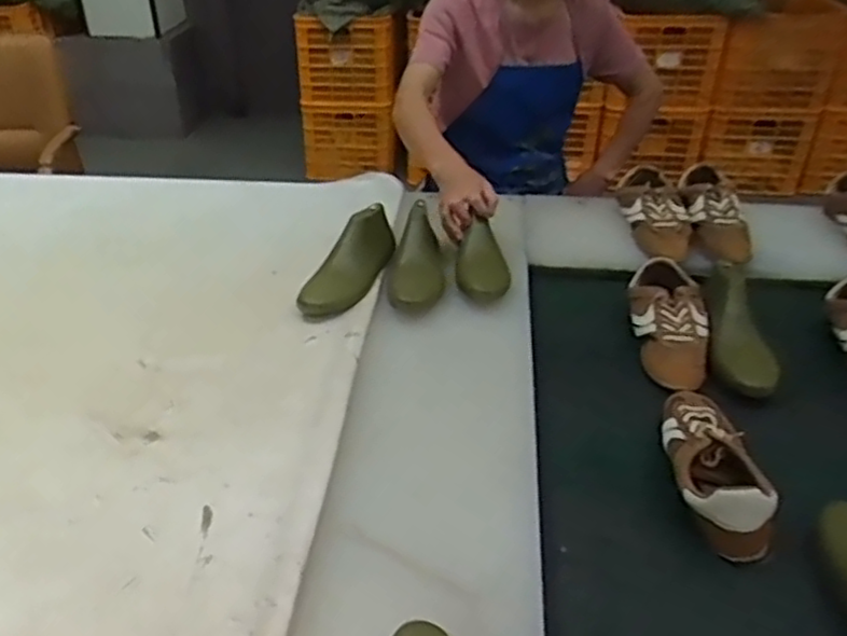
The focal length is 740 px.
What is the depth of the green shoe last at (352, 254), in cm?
118.9
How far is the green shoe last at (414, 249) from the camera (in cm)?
118.0
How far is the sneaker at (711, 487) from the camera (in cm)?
88.4
